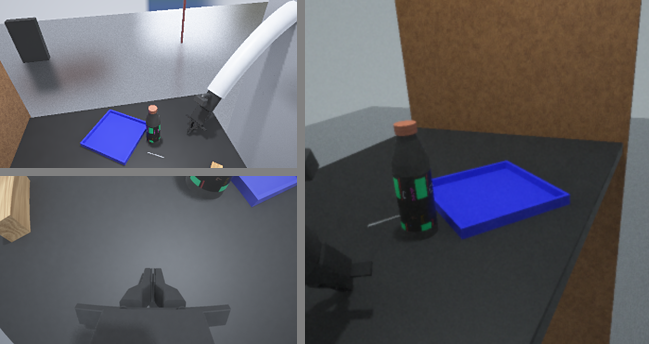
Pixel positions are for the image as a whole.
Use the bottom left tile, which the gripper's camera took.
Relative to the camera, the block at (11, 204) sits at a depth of 132 mm.
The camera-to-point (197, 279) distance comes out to 159 mm.
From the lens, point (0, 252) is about 158 mm away.
